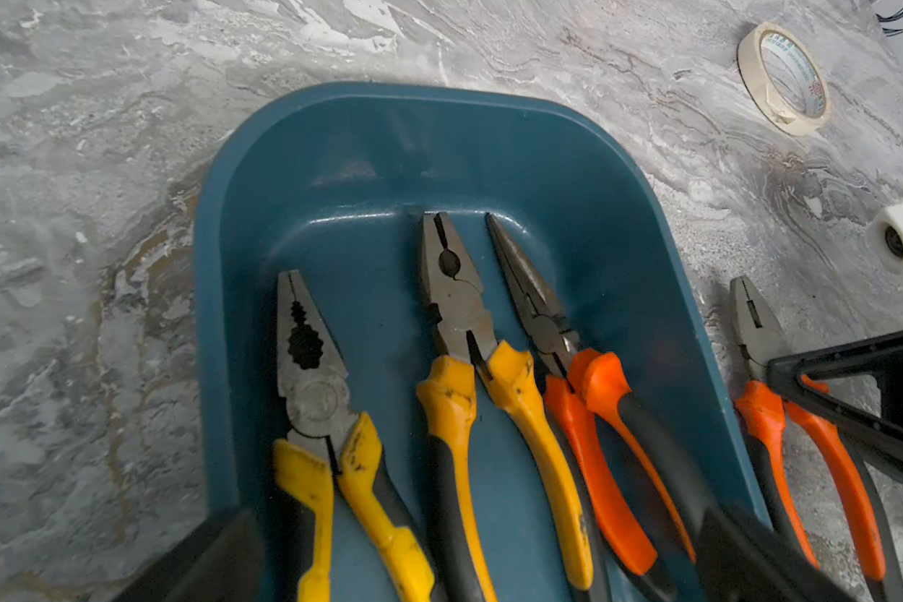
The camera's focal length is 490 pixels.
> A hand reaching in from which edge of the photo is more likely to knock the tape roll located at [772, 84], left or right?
right
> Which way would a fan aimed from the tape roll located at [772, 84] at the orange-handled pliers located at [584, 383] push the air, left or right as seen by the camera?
left
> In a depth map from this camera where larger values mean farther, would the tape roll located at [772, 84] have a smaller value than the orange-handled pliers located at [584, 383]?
no
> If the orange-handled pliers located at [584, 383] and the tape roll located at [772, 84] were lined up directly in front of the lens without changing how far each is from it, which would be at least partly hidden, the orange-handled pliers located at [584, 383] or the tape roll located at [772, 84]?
the tape roll
